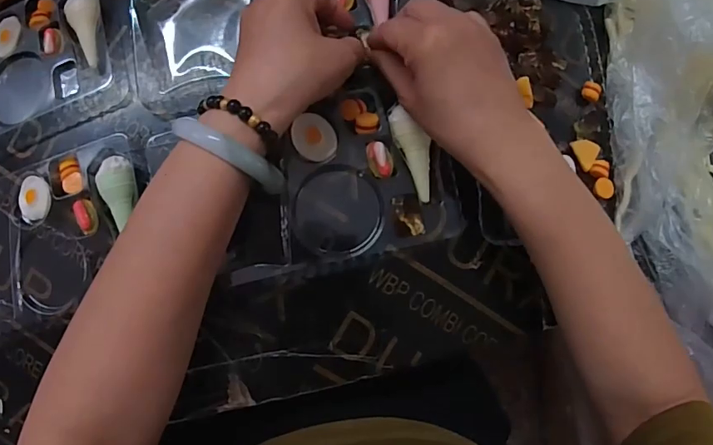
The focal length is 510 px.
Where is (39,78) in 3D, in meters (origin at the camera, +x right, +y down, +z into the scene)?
(-0.246, -0.126, 0.339)

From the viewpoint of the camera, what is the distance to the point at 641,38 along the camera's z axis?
0.314 metres

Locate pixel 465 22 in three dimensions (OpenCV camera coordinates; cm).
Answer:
(6.4, -11.9, 27.9)

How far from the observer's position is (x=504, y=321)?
364 millimetres

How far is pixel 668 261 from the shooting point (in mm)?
369

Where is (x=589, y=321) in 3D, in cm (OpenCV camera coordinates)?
(14.5, 5.6, 28.7)

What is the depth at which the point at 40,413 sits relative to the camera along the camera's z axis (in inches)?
8.55

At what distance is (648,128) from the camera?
1.097 feet

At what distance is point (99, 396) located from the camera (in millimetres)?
218

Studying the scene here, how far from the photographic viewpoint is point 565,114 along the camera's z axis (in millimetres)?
383

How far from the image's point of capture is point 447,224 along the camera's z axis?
0.364 meters

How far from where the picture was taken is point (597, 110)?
38.3 centimetres
